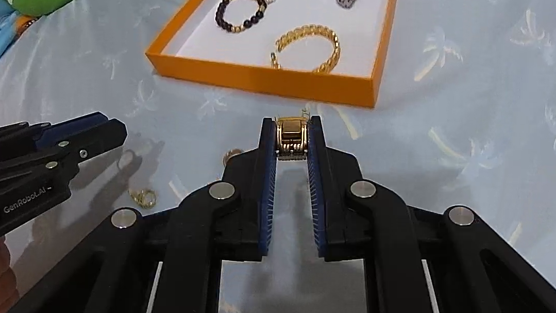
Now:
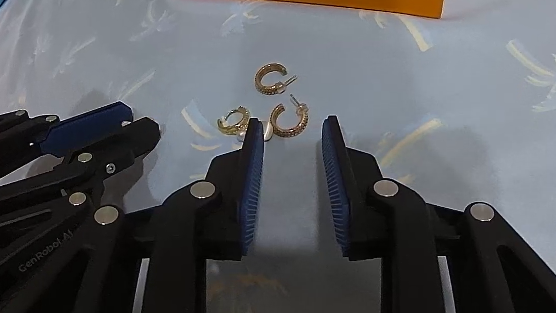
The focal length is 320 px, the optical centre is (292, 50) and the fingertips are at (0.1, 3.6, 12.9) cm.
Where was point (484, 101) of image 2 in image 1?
[398, 183]
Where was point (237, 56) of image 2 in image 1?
[209, 140]
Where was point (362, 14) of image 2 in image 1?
[307, 105]
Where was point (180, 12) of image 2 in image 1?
[164, 93]
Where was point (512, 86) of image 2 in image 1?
[426, 169]
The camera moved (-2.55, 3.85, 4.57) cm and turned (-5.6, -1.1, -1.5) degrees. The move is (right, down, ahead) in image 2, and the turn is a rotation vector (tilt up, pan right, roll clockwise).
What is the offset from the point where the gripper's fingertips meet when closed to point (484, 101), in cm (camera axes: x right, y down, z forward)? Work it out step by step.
Same point in image 1: (398, 183)
Lens distortion: too large to triangulate
Depth by eye ≈ 12.7 cm
Right of the camera ≈ 8.9 cm
Down from the camera ≈ 2.3 cm
Offset = (right, down, depth) - fingertips = (8.9, 2.3, 12.7) - (0.1, 3.6, 12.9) = (8.8, -1.3, -0.2) cm
Between the fingers? no
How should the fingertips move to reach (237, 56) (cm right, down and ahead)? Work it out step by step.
Same point in image 1: (209, 140)
Lens distortion: too large to triangulate
Depth by eye ≈ 18.5 cm
Right of the camera = (x - centre x) × depth / focal length = (237 - 292) × 18.5 / 320 = -3.2 cm
Down from the camera = (y - centre y) × depth / focal length = (56 - 50) × 18.5 / 320 = 0.3 cm
Offset = (right, down, depth) - fingertips = (-3.2, 0.3, 18.5) - (0.1, 3.6, 12.9) = (-3.3, -3.3, 5.6) cm
Between the fingers? no
